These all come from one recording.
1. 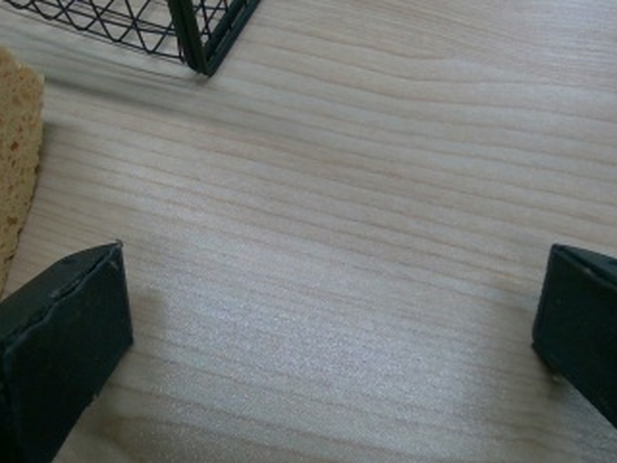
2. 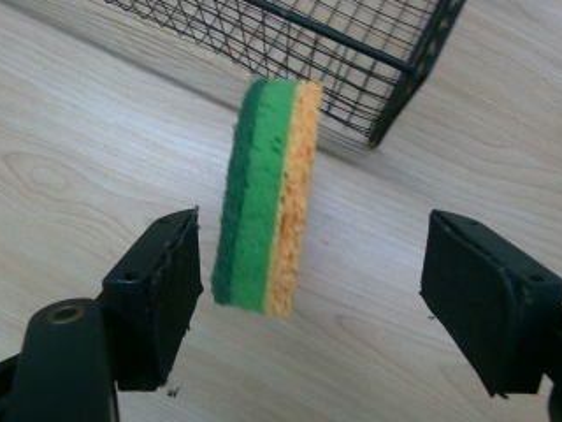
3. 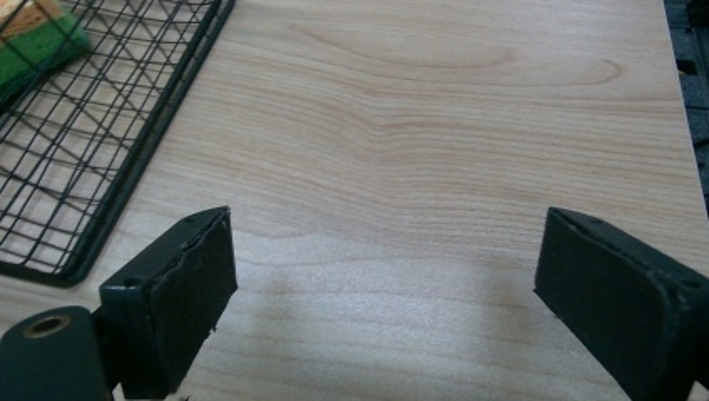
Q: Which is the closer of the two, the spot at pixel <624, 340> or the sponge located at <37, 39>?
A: the spot at pixel <624, 340>
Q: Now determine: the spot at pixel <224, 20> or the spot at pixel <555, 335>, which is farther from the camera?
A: the spot at pixel <224, 20>
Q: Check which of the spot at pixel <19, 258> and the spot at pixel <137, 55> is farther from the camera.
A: the spot at pixel <137, 55>
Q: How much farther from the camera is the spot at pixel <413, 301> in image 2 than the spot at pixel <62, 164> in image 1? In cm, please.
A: 9.0 cm
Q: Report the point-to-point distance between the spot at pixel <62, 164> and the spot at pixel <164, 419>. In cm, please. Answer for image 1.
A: 7.7 cm
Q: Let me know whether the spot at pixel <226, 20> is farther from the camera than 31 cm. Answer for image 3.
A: no
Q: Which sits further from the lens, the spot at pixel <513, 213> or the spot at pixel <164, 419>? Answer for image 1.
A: the spot at pixel <513, 213>
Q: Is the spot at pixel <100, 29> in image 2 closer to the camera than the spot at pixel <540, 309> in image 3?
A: no
